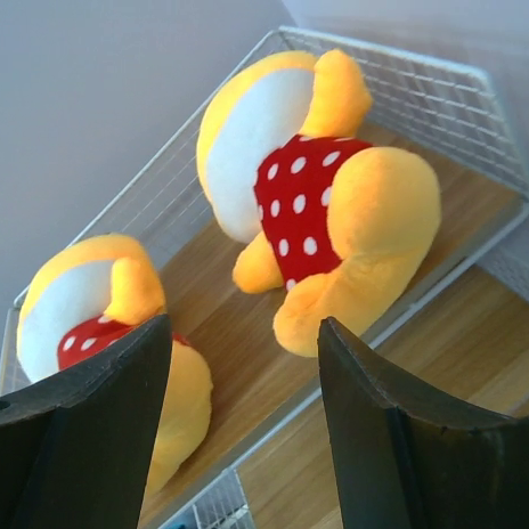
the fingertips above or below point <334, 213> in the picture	below
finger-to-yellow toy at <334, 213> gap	5.5 centimeters
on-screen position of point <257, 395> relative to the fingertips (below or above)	below
